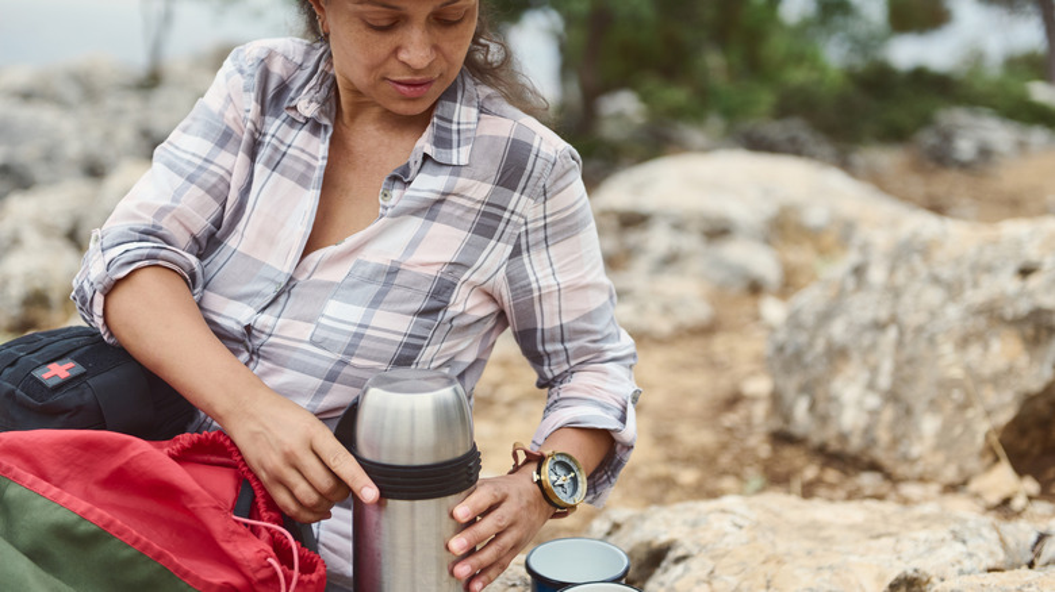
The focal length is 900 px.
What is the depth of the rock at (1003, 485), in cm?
322.1
